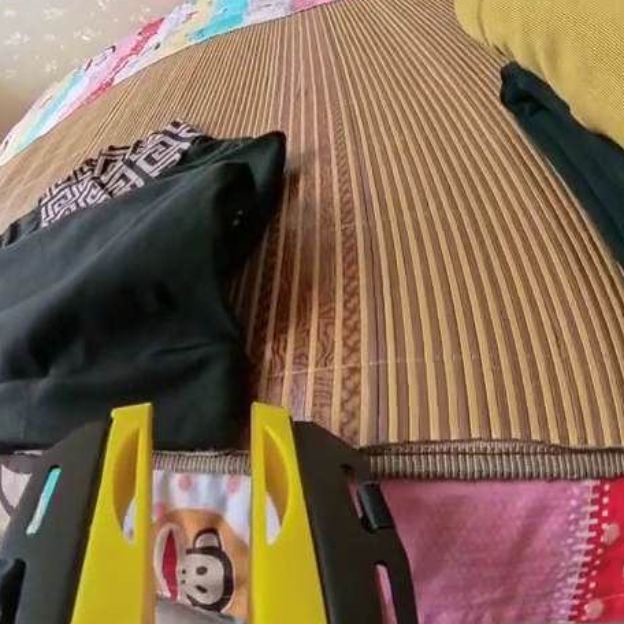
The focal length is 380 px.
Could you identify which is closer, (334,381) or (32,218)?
(334,381)

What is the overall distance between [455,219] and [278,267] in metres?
0.133

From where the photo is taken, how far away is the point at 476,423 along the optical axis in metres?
0.190

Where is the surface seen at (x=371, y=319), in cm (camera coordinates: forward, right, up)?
(24.0, 3.6, -0.4)

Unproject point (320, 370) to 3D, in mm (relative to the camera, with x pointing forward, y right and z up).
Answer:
(230, 6, -34)

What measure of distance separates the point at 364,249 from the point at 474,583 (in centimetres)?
21.5

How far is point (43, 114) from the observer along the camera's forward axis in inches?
49.03

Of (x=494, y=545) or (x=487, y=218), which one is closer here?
(x=494, y=545)

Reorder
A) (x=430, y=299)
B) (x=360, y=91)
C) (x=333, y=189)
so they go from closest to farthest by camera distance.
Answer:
(x=430, y=299) < (x=333, y=189) < (x=360, y=91)

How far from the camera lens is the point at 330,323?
0.247 meters

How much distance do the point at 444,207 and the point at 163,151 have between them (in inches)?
14.11

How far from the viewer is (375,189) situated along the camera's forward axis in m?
0.318

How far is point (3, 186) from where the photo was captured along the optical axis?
0.827m

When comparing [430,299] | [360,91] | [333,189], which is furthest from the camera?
[360,91]

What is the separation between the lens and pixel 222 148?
1.371 ft

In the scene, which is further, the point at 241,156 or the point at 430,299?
the point at 241,156

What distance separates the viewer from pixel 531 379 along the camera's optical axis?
19.8 cm

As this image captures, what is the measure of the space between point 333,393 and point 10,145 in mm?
1694

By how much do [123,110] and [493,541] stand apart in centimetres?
91.6

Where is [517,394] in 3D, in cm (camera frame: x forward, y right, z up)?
(19.5, 11.2, -3.7)

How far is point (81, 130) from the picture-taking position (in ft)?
2.552

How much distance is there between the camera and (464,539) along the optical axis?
0.551ft

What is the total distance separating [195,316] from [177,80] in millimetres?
703
